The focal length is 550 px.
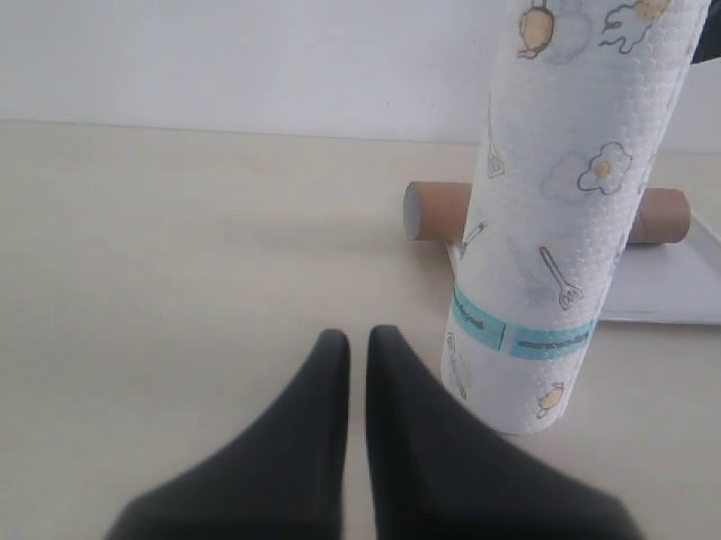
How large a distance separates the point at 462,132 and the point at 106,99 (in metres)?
0.416

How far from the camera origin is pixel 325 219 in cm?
51.3

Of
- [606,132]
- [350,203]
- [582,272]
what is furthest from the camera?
[350,203]

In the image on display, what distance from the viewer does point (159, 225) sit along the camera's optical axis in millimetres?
484

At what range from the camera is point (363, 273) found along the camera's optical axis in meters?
0.447

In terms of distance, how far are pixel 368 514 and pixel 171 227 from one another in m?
0.302

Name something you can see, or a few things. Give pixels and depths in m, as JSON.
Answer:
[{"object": "roll", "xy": [563, 204], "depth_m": 0.247}]

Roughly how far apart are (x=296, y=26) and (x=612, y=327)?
43.0 centimetres

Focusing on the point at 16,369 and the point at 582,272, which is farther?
the point at 16,369

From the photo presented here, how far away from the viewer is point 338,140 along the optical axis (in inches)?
26.51

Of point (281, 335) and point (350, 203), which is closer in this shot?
point (281, 335)

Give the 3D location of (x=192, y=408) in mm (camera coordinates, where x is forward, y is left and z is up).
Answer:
(324, 97, -95)

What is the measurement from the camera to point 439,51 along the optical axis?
2.031 feet

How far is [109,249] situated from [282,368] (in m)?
0.194

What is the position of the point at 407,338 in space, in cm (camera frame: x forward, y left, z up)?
(38.7, -3.4, -6.5)

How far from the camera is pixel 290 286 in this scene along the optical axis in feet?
1.398

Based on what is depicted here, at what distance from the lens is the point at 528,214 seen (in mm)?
256

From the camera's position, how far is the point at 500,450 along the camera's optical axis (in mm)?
70
